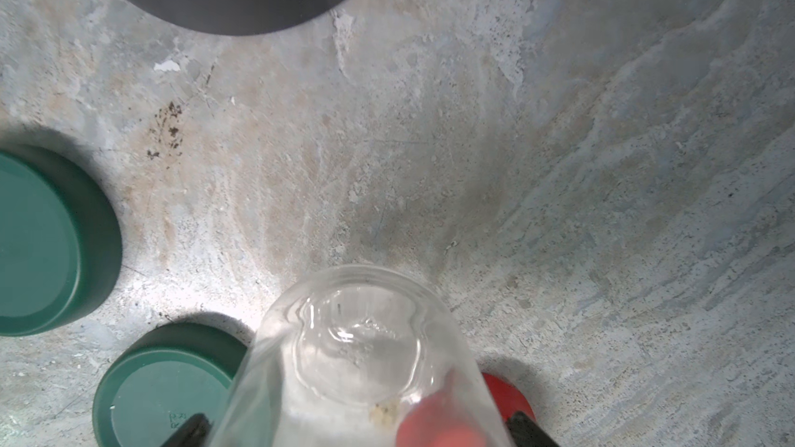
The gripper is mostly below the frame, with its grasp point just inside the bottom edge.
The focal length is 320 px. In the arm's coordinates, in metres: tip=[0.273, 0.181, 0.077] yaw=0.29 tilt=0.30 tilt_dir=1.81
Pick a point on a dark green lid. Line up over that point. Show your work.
Dark green lid: at (10, 234)
Spot straight below the gripper: (352, 326)
Offset right in the picture: about -0.153 m
Offset up in the picture: about 0.048 m
Picture right, in the arm's axes = (cos(yaw), sin(yaw)) = (cos(0.29), sin(0.29)) = (0.958, 0.286)
Picture up, in the arm's axes = (-sin(yaw), cos(yaw)) = (-0.286, 0.958)
Move = offset right * picture right + offset up * picture up = -0.153 * (0.958, 0.286) + 0.048 * (-0.286, 0.958) = (-0.160, 0.002) m
Target = tip + move = (0.273, 0.181) + (-0.160, 0.002) = (0.113, 0.183) m
Distance to move = sqrt((-0.160)^2 + 0.002^2) = 0.160 m
Lined up before moving (within 0.02 m)? 0.160 >= 0.02, so no
